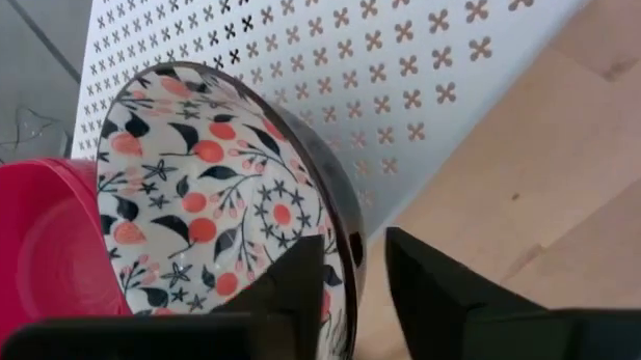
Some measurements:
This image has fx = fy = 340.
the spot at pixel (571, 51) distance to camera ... 19.2 cm
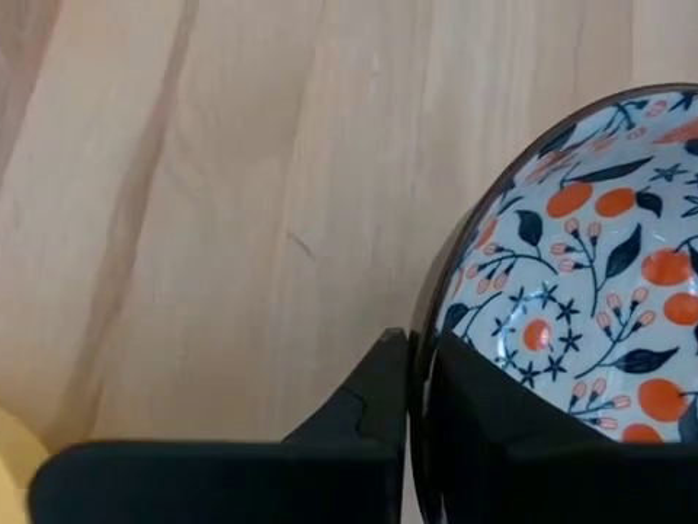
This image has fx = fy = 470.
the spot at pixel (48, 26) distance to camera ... 17.3 cm
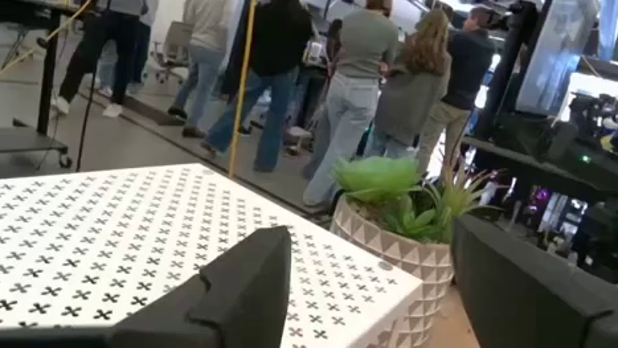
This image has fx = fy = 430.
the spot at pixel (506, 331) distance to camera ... 8.0 cm
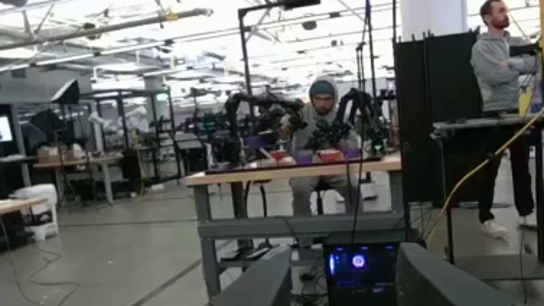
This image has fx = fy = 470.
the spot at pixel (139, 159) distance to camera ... 565.9 cm
